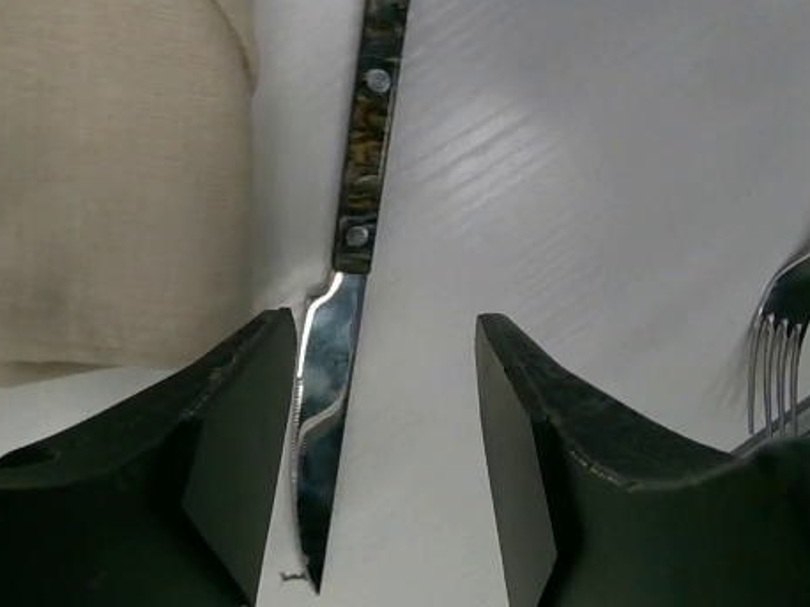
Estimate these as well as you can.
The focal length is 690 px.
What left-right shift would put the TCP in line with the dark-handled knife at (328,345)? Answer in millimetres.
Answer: left 20 mm
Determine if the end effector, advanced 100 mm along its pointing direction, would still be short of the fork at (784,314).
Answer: no
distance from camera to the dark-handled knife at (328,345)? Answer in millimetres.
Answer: 224 mm
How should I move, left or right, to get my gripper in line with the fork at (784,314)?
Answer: right
